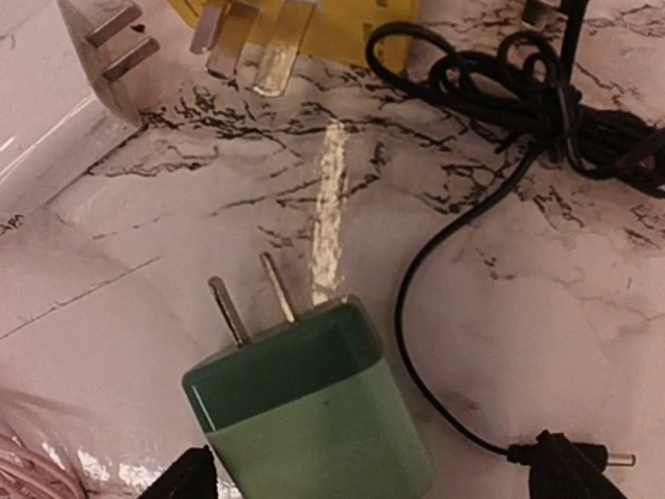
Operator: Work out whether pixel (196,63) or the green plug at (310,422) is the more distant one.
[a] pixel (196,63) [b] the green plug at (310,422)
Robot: a
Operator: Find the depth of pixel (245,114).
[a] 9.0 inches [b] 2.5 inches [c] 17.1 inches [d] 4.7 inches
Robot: d
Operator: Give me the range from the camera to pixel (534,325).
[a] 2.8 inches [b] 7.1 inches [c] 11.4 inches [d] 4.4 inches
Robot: d
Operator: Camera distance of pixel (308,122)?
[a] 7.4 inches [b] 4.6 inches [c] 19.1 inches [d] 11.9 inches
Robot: b
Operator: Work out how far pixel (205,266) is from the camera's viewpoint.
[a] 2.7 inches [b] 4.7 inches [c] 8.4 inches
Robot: b
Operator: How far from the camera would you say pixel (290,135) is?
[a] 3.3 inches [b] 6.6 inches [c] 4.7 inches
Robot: c
